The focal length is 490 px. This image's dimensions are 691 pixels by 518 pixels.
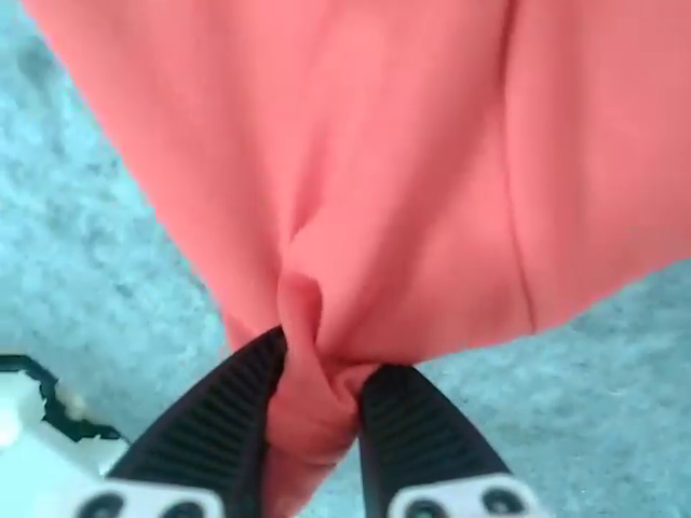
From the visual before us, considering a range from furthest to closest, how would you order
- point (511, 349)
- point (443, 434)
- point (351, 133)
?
point (511, 349)
point (351, 133)
point (443, 434)

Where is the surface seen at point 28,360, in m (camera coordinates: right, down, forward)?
(-0.141, 0.048, 0.222)

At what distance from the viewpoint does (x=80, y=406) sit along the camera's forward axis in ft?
0.764

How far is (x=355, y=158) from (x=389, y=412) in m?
0.058

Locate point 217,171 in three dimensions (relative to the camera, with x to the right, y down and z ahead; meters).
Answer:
(-0.032, -0.022, 0.129)

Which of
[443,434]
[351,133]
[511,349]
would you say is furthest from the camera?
[511,349]

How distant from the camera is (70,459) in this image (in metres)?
0.225

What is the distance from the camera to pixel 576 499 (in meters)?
0.192

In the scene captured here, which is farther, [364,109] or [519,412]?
[519,412]

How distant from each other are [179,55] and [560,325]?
0.414 ft

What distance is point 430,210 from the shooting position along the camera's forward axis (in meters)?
0.119

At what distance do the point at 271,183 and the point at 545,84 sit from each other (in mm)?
68

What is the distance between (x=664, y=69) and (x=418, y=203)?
56mm

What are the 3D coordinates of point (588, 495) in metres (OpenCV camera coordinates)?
(0.096, 0.093, 0.189)

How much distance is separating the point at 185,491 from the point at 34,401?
0.659ft

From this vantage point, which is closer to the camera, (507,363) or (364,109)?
(364,109)

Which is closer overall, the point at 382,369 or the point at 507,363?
the point at 382,369

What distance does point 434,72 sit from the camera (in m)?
0.103

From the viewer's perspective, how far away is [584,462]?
0.179 metres

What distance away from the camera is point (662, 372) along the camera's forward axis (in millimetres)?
149

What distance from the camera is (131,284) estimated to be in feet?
0.579

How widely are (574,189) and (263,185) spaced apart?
0.248ft

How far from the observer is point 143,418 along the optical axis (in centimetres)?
22.5
